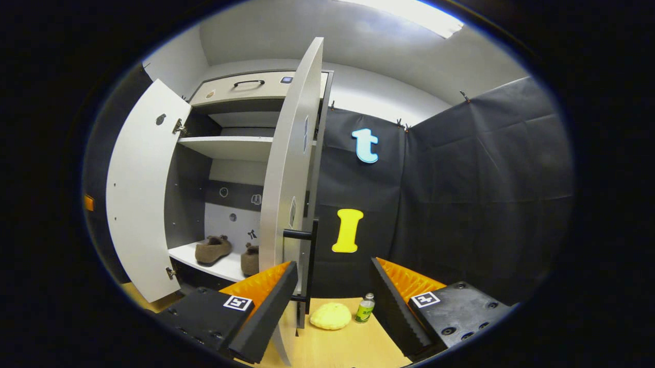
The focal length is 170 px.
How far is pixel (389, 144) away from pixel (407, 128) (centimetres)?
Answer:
25.5 centimeters
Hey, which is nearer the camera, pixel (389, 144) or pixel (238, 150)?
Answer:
pixel (238, 150)
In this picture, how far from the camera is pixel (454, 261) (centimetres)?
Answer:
54.3 centimeters
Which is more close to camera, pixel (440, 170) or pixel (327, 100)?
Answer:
pixel (327, 100)
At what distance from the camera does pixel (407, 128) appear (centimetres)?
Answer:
113.6 centimeters
